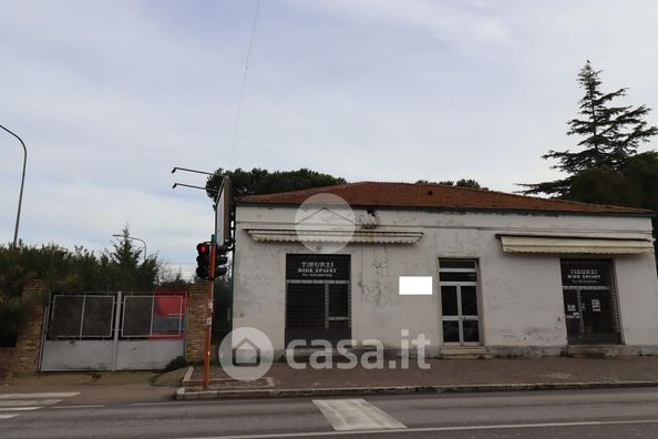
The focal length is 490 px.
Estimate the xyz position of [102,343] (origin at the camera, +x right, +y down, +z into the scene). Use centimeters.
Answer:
(-669, 365, 1430)

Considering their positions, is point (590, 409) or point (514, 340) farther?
point (514, 340)

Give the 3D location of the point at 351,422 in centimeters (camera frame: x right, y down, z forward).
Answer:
(33, 299, 714)

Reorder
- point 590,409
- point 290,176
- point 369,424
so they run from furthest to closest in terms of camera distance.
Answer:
point 290,176
point 590,409
point 369,424

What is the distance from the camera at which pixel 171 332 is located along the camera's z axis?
48.7 feet

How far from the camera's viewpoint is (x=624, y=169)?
97.8 feet

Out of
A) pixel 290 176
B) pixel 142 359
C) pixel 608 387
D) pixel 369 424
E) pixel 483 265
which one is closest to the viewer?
pixel 369 424

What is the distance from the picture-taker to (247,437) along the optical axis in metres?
6.27

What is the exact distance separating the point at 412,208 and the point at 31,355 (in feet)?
41.2

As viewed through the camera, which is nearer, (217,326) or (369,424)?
(369,424)

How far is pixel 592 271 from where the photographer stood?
1795 centimetres

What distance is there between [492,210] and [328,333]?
7.27 m

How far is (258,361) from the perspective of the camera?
1507cm

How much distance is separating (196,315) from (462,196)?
1080 cm

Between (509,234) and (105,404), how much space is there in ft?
44.7

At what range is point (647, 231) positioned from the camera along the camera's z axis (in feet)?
59.8

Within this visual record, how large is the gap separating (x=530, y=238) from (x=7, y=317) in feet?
54.7

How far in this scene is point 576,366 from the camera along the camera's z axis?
48.4ft

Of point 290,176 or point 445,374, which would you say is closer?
point 445,374

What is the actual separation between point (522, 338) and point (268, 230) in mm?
9391

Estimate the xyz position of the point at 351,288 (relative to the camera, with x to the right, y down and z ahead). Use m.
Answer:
(0.75, 2.31, 16.18)

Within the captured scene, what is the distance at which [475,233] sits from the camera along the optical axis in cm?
1727

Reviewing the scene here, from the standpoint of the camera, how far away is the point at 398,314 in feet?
53.3
